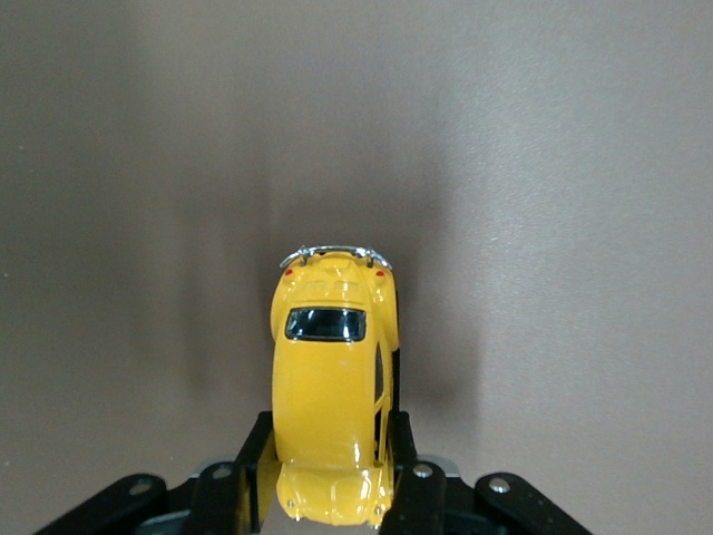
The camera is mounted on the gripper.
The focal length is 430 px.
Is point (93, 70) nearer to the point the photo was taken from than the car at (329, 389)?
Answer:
no
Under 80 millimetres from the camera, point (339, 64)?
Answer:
no
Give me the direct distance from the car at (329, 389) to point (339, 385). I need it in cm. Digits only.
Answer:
0.3
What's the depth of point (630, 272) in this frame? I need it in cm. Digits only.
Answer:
15.7
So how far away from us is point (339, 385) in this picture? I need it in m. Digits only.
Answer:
0.137
